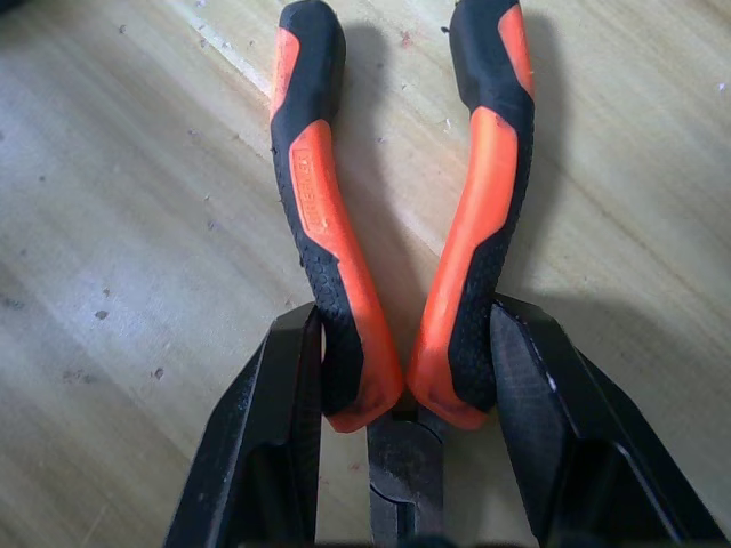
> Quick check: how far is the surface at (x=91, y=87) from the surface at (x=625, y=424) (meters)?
0.143m
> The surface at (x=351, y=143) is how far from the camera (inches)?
4.4in
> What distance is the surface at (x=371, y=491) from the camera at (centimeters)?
9.7cm
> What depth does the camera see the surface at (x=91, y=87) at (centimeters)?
11.8cm
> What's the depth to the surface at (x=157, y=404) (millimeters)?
111mm
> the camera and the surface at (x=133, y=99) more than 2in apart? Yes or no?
yes
